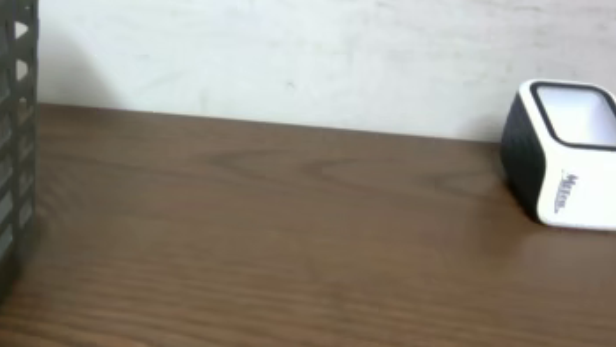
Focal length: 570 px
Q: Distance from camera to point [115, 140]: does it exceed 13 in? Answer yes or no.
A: yes
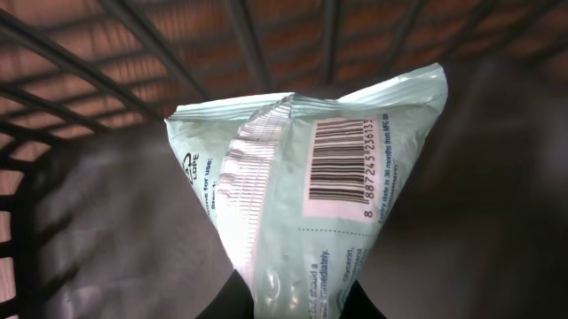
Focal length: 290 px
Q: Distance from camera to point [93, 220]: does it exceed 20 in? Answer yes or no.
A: no
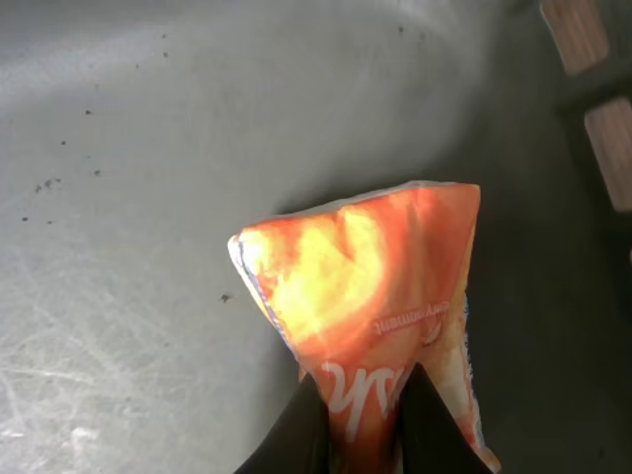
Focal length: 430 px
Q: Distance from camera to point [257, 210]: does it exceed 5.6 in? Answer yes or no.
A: no
